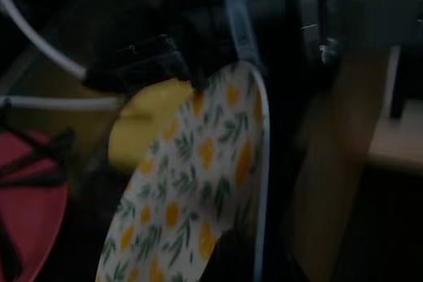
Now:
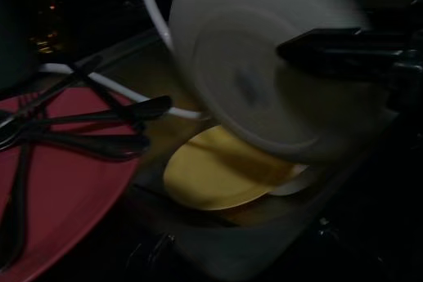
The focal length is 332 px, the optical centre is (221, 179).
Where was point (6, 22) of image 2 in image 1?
out of view
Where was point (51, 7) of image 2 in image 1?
out of view
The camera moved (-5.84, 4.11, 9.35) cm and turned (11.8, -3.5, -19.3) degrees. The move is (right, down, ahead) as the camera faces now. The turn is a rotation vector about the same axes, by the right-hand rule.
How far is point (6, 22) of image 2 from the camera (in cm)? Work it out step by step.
Same point in image 1: out of view, so can't triangulate
Estimated depth ≈ 33.6 cm
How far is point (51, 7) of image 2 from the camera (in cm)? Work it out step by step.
Same point in image 1: out of view, so can't triangulate
Estimated depth ≈ 39.9 cm
